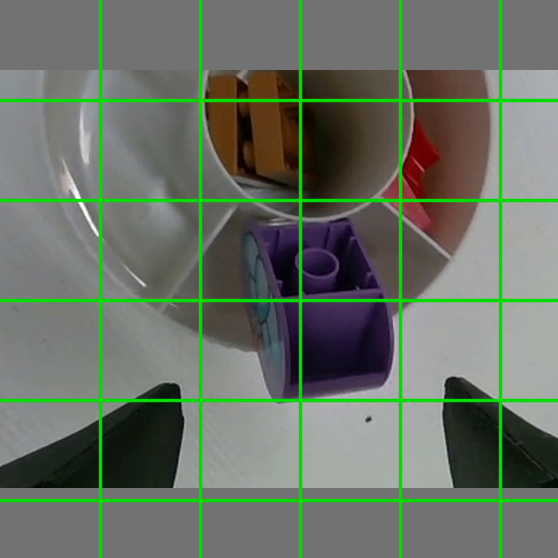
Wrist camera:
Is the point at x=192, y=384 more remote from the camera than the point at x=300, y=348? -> Yes
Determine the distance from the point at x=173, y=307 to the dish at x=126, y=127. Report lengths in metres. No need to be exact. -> About 0.11 m apart.
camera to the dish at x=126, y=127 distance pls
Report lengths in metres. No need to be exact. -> 0.26 m or so.
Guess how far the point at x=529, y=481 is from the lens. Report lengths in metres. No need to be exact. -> The camera is 0.08 m from the point at x=529, y=481.
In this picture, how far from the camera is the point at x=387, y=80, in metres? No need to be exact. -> About 0.17 m.
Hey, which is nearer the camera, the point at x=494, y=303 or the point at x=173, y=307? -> The nearer one is the point at x=173, y=307.
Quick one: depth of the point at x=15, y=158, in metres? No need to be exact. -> Its depth is about 0.26 m.
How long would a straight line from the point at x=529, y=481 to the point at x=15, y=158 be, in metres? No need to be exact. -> Somewhere around 0.25 m.
